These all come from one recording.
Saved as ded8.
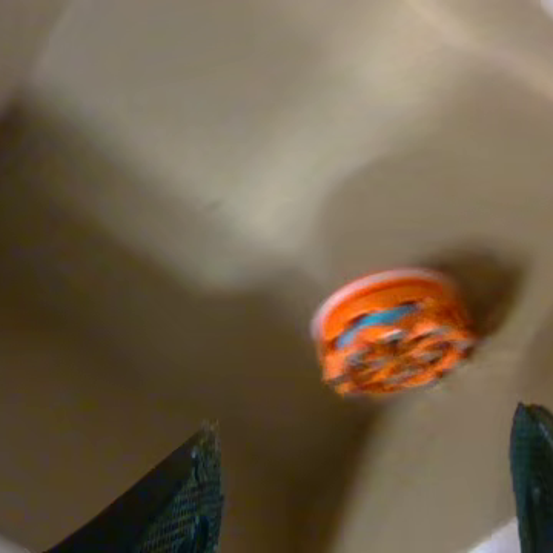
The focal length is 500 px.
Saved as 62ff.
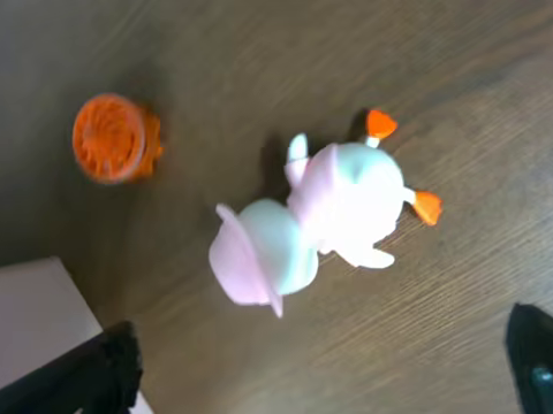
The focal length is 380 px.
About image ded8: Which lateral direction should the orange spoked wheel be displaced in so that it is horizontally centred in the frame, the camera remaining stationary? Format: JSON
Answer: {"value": "left"}
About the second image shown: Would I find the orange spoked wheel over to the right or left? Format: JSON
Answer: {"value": "left"}
